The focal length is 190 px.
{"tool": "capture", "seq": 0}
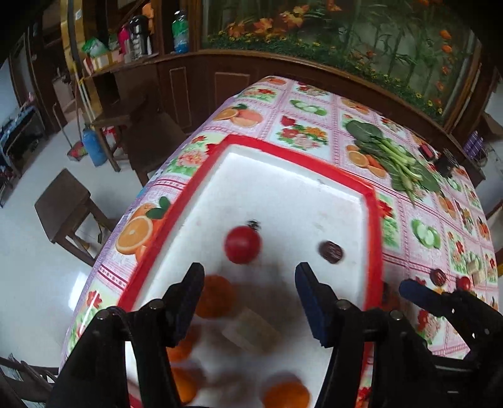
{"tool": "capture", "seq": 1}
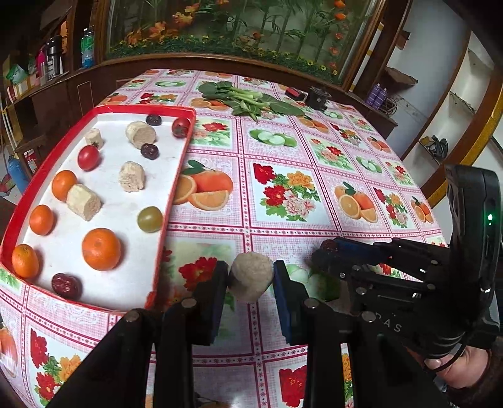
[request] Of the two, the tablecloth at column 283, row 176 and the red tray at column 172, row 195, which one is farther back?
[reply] tablecloth
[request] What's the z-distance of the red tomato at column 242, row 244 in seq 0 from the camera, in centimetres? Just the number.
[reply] 15.3
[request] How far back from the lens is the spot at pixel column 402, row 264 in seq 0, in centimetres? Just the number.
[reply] 18.3
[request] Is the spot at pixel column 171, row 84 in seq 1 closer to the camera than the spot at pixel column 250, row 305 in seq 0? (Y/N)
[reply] N
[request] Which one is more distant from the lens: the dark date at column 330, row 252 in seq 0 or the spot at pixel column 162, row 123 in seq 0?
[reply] spot at pixel column 162, row 123 in seq 0
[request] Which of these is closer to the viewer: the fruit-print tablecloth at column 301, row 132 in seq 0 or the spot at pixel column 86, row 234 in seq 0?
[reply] fruit-print tablecloth at column 301, row 132 in seq 0
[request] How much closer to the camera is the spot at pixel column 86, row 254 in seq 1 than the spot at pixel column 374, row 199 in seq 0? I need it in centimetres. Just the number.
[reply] 9.0
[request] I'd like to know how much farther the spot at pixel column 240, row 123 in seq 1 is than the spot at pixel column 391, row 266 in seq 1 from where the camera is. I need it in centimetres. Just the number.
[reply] 17.9
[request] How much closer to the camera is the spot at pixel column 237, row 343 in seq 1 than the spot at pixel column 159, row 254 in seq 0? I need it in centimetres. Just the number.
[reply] 2.7
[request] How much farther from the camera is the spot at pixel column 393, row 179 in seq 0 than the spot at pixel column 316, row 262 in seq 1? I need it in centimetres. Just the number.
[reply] 9.3
